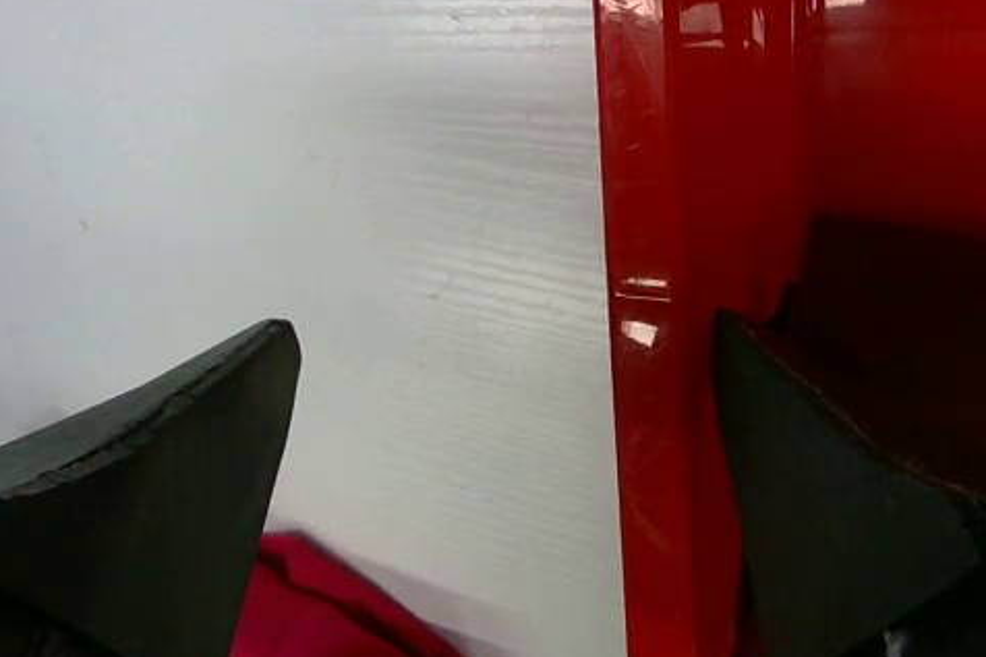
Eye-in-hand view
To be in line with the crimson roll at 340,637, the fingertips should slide 2.3 inches left.
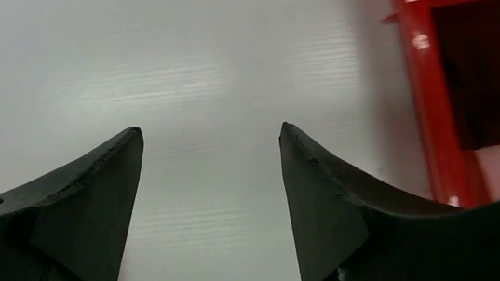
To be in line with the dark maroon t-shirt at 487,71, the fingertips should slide 7.1 inches right.
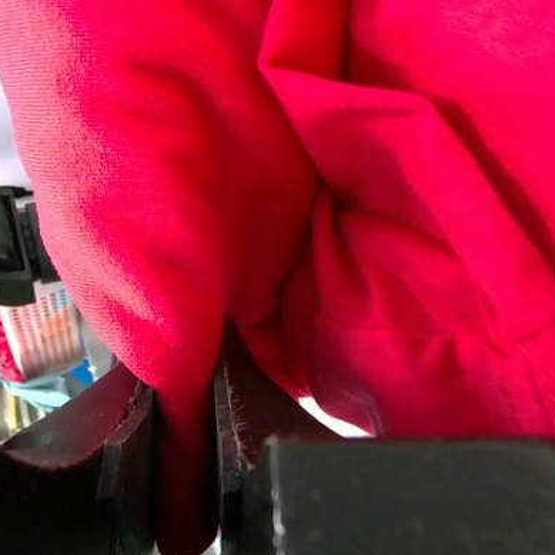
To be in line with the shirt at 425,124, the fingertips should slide 1.7 inches right.
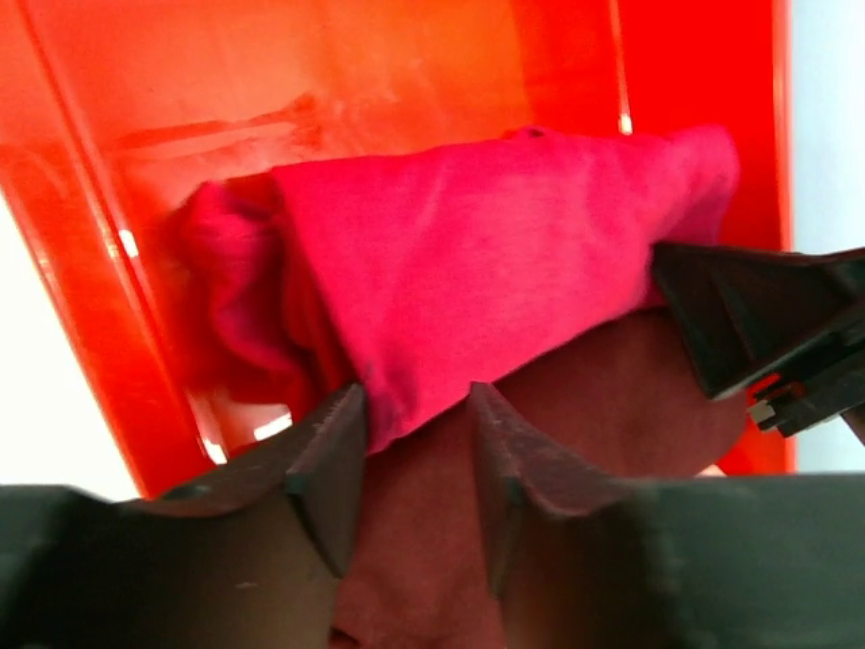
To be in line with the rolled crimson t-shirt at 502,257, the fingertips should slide 1.1 inches right.
